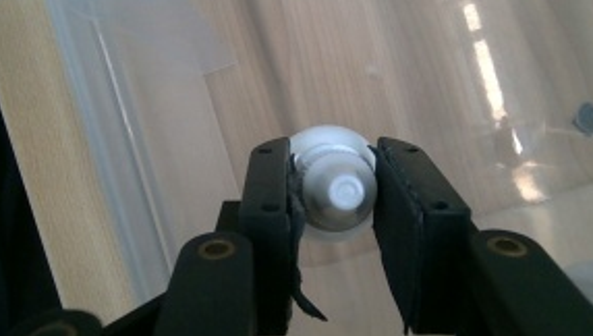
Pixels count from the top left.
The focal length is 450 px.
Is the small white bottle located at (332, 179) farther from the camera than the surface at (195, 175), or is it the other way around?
The surface at (195, 175).

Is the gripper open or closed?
The gripper is closed around an object, with its jaws held apart by it.

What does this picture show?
It shows a black gripper holding a white, rounded object above a clear plastic container on a light wooden surface.

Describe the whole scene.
Two black gripper jaws reach in from the bottom of the view and hold a rounded white object between them. Below is a clear plastic container on a light wood-grain surface, with bright reflections on the plastic at the right. A small dark bluish-grey object is partly visible at the right edge.

